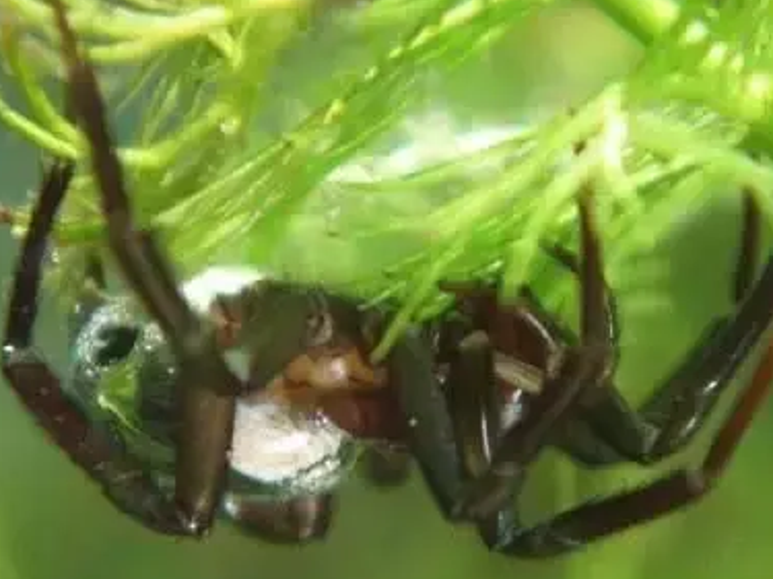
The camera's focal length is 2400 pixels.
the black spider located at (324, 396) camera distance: 58 mm
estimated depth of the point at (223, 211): 51 mm
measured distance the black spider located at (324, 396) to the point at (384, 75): 11 mm
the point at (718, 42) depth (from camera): 49 mm
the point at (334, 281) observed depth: 58 mm
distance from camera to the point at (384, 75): 50 mm
